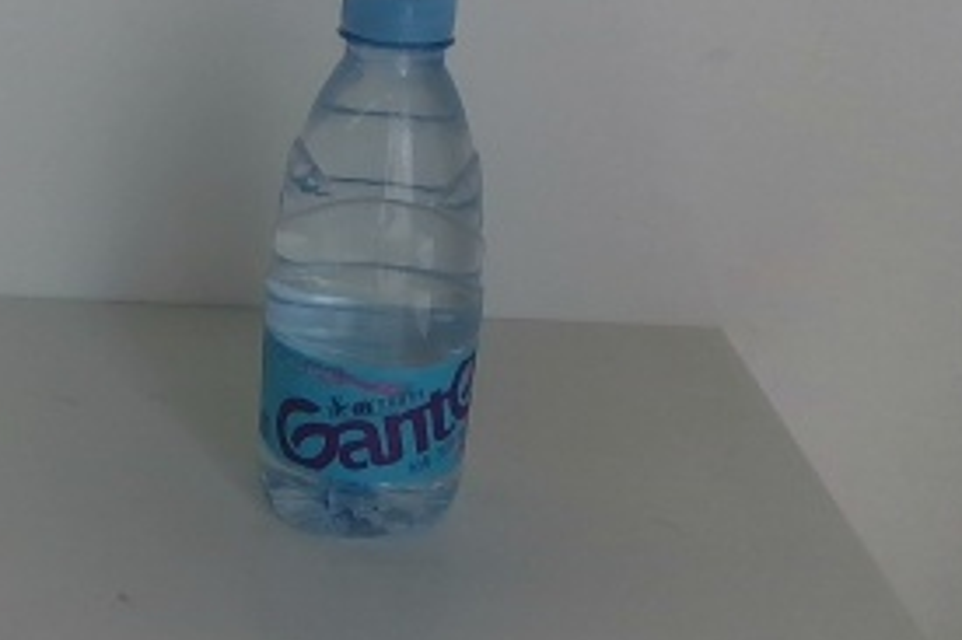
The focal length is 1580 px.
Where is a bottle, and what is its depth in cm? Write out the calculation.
Location: (376, 239)
Opposite edges: (275, 248), (482, 259)
Size in pixels = √((482 − 275)² + (259 − 248)²) = 207 px
True size ≈ 6.3 cm
Depth = focal length × true size ÷ size in pixels = 1580 × 6.3 ÷ 207 = 48.1 cm
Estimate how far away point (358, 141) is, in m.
0.468
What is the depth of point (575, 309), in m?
0.679
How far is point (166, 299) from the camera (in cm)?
66.4
